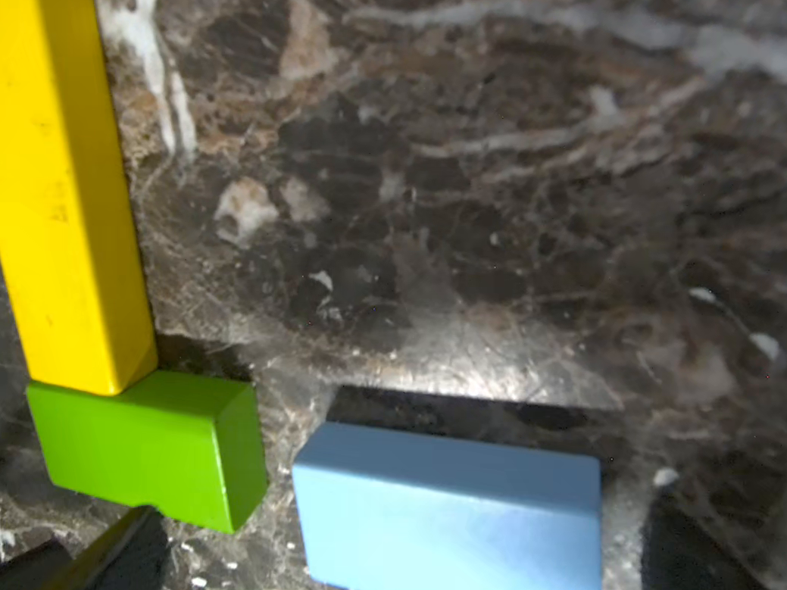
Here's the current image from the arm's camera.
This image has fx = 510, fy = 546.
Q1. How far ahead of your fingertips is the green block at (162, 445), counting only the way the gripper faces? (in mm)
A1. That'd be 20 mm.

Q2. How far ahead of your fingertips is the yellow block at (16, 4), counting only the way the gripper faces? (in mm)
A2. That'd be 43 mm.

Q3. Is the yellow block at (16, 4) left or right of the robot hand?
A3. left

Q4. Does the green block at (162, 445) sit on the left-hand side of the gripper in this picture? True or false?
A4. true

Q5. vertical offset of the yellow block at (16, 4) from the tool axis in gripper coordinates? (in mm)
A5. You'd move 80 mm up.

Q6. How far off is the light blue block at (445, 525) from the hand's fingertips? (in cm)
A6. About 0.8 cm.

